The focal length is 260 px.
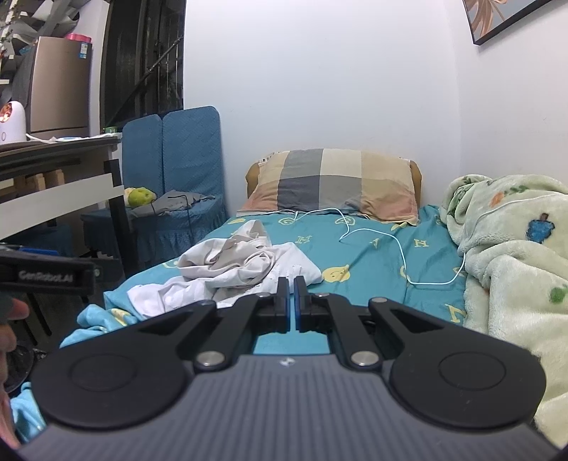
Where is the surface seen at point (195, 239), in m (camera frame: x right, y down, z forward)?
(-0.411, 0.085, 1.113)

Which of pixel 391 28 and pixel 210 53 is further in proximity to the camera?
pixel 210 53

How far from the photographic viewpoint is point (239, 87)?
4.276ft

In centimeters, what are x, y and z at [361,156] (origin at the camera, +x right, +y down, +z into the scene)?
(32.1, -27.8, 111.0)

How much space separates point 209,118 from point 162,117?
0.336 metres

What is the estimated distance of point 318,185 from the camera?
3.468 feet

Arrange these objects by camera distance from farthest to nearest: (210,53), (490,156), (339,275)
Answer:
1. (210,53)
2. (490,156)
3. (339,275)

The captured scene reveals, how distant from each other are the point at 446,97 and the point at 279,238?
114.8 centimetres

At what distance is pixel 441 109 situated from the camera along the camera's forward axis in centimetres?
112.0

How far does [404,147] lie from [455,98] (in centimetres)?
42.2

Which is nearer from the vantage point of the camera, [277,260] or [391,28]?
[277,260]

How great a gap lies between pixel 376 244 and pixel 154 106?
1679 mm

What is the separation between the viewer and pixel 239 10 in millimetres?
1163

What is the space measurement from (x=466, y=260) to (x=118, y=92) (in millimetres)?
2255

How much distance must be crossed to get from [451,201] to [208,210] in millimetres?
967

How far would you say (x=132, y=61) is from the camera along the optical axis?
4.802ft

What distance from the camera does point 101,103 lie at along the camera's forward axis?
1598mm

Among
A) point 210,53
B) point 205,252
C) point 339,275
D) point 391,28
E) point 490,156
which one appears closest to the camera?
point 205,252

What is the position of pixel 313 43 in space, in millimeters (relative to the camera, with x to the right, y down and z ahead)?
(134, -924, 1160)

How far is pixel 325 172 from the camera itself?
108.7 cm

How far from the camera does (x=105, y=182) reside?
2.349 ft

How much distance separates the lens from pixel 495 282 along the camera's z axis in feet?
0.789
